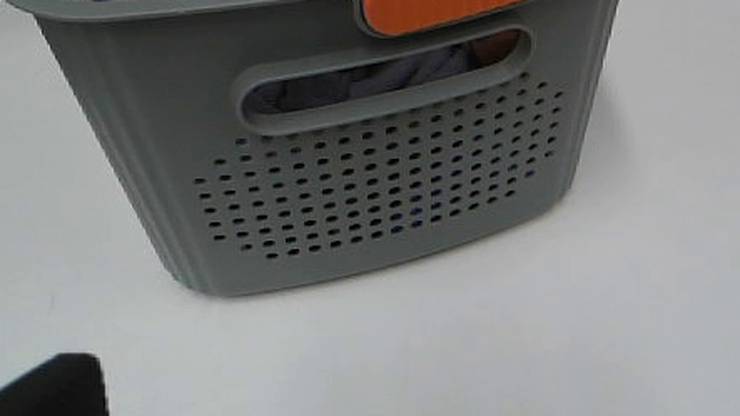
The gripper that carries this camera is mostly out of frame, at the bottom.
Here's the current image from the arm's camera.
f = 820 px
Q: Check whether the grey basket at (388, 186) sits less than 0.4 metres away from the jaw tips. Write 1 for yes and 0 for no.
A: 1
